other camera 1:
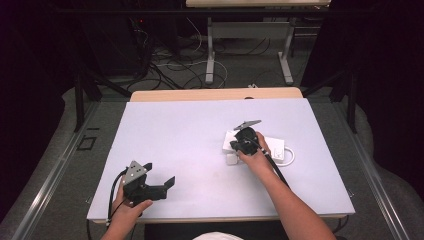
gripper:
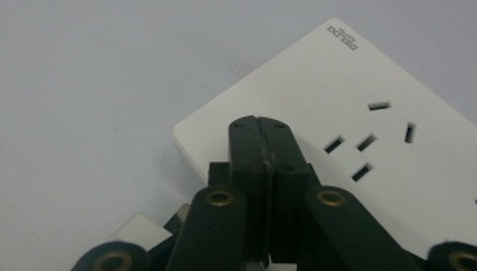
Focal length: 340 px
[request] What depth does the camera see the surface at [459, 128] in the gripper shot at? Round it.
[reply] Its depth is about 12 centimeters.
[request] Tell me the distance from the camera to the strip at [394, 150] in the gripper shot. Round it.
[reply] The strip at [394, 150] in the gripper shot sits about 11 centimeters away.
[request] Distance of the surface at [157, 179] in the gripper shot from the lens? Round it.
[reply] About 14 centimeters from the camera.
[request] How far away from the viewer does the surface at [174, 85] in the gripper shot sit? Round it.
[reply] 16 centimeters from the camera.
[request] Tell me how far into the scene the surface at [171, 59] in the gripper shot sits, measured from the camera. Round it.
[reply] Roughly 17 centimeters.
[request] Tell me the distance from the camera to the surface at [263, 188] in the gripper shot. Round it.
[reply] Estimated at 8 centimeters.
